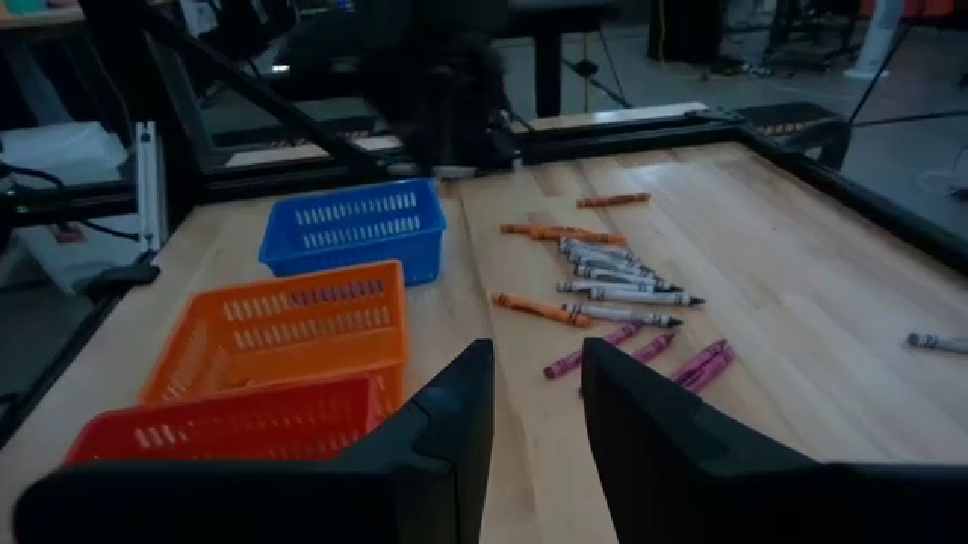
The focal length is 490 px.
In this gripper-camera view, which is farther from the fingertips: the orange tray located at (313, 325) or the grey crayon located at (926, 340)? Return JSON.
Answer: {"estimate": "grey crayon"}
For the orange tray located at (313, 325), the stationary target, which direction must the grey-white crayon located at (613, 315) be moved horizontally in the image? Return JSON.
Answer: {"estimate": "left"}
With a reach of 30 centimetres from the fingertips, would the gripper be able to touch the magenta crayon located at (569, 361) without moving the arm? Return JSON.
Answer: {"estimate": true}
